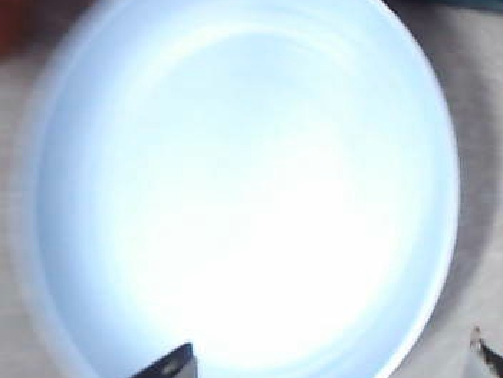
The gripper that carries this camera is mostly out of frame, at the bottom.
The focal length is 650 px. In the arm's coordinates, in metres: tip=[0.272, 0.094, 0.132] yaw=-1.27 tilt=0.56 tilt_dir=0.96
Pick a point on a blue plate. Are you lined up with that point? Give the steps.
Blue plate: pixel (234, 180)
Spot straight below the gripper: (446, 323)
Gap right in the image ≈ -0.091 m
Gap up in the image ≈ 0.060 m
Image right, in the arm's axes = (cos(yaw), sin(yaw)) = (cos(-1.27), sin(-1.27)) = (0.296, -0.955)
Image up, in the arm's axes = (-sin(yaw), cos(yaw)) = (0.955, 0.296)
Move = gap right × image right + gap up × image up = -0.091 × (0.296, -0.955) + 0.060 × (0.955, 0.296) = (0.030, 0.105) m
New position = tip + move = (0.272, 0.094) + (0.030, 0.105) = (0.302, 0.199) m
Length of the move = √(0.030² + 0.105²) = 0.109 m
Lined up (within 0.02 m)? 0.109 ≥ 0.02, so no
